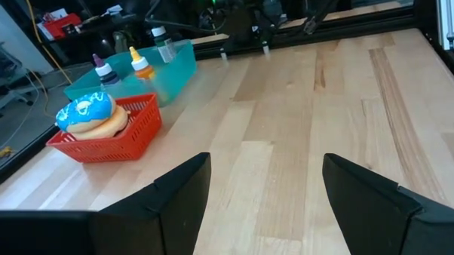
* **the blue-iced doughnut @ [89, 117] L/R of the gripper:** Left.
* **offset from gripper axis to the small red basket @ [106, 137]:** Left: 0.208 metres; down: 0.085 metres.
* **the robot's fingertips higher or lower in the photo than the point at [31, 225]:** Higher.
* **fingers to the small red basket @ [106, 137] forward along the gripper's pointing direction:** 0.223 metres.
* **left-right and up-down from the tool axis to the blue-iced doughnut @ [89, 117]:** Left: 0.232 metres; down: 0.057 metres.
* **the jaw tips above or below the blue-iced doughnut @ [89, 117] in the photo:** Below.
